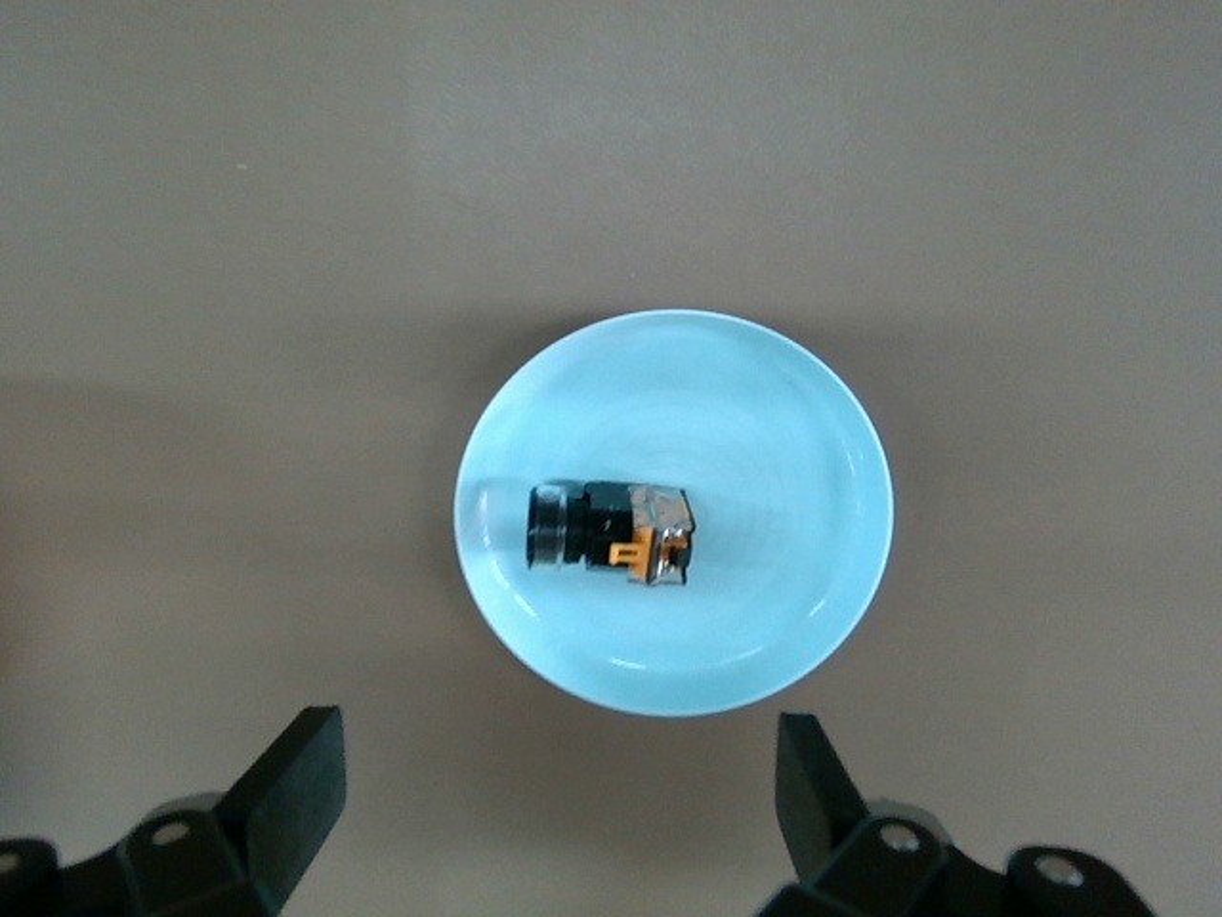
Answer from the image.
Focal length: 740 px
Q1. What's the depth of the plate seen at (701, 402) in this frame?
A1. Looks like 31.6 cm.

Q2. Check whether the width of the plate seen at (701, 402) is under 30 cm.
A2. yes

